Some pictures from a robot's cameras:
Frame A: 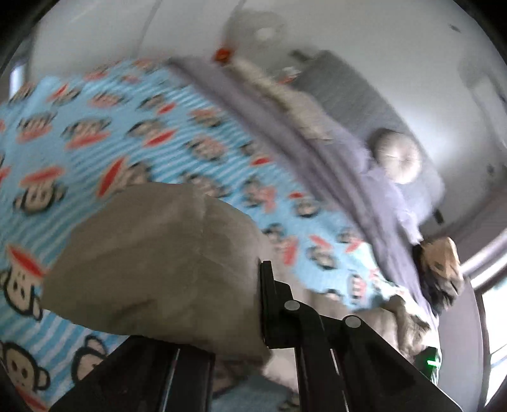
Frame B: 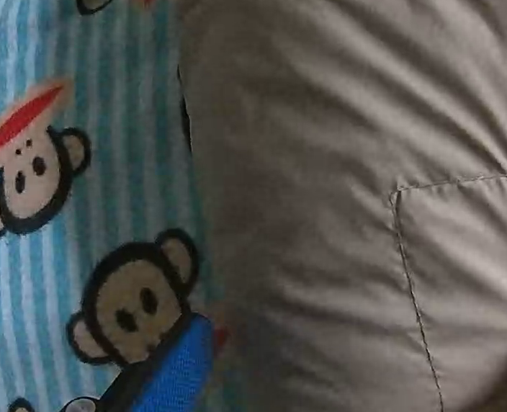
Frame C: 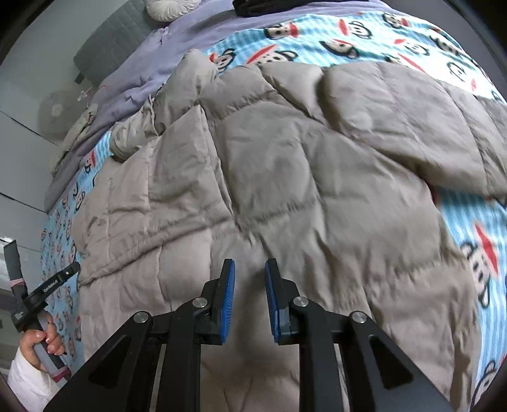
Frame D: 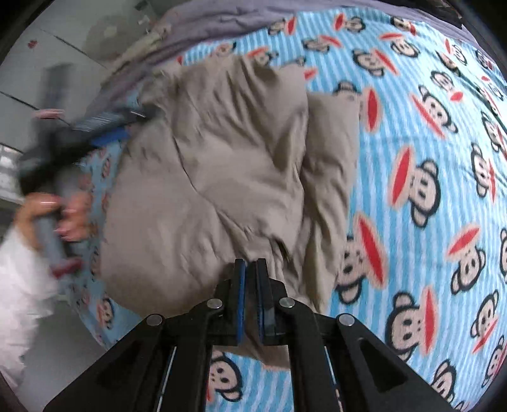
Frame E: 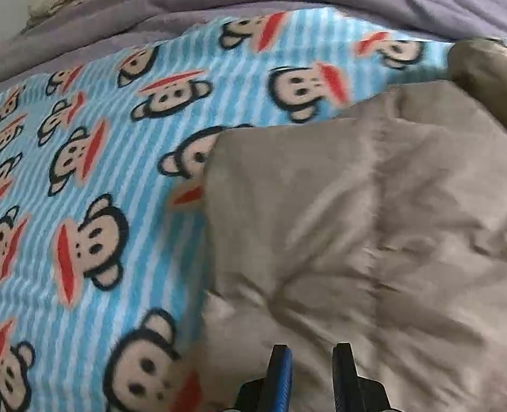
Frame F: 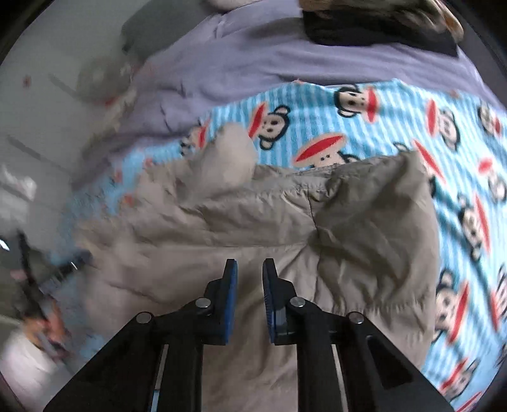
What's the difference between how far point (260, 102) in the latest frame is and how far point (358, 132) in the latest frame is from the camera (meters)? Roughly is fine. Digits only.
0.07

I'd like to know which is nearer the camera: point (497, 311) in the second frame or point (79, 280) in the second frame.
point (497, 311) in the second frame

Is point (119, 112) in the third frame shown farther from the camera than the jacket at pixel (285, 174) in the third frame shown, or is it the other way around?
point (119, 112) in the third frame shown

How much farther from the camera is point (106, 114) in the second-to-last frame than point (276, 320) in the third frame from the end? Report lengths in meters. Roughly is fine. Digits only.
0.24

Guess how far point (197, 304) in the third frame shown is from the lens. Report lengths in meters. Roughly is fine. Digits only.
0.07

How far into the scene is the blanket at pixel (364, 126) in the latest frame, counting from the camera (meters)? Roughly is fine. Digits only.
0.18

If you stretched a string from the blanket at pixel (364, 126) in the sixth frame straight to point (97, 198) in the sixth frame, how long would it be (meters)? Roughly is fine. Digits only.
0.70

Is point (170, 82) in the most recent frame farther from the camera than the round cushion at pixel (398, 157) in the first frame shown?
nope

